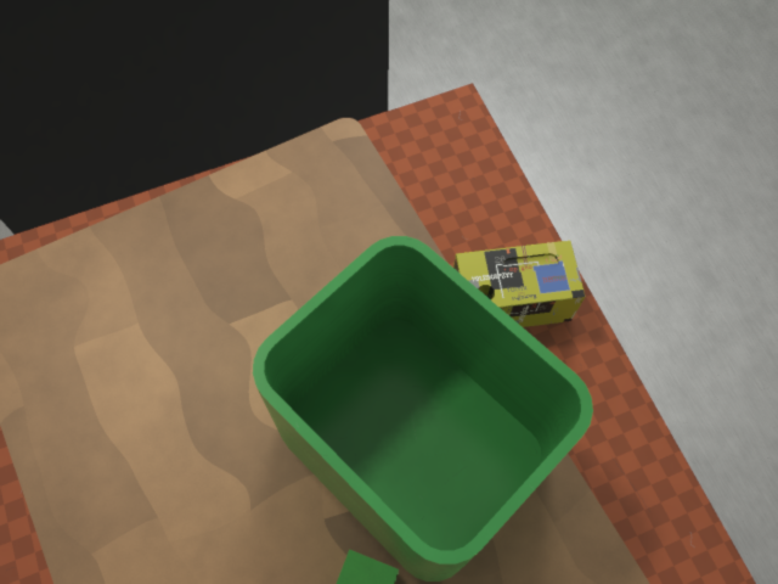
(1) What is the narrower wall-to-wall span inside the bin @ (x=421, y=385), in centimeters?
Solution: 13
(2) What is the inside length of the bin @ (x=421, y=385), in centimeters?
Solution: 16
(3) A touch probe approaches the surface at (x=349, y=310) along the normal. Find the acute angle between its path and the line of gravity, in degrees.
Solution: 90
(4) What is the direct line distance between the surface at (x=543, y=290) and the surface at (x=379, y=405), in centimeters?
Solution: 15
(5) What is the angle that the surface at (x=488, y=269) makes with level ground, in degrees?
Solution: 0
